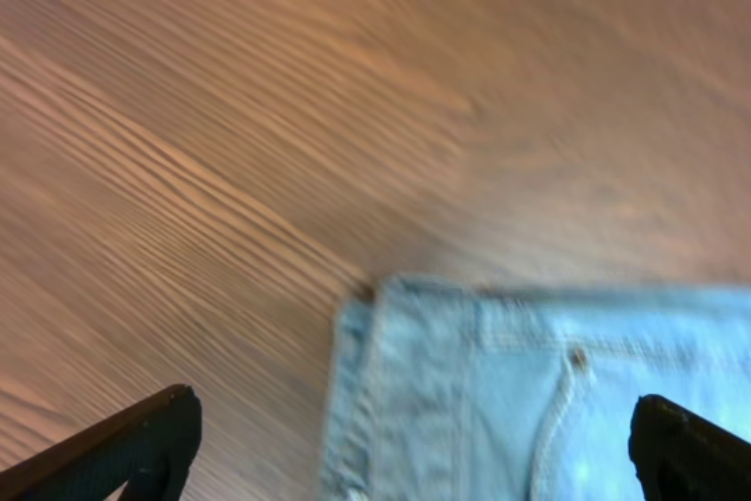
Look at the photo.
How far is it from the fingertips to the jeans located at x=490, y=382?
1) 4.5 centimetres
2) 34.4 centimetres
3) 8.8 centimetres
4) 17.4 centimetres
4
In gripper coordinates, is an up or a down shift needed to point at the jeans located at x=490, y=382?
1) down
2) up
1
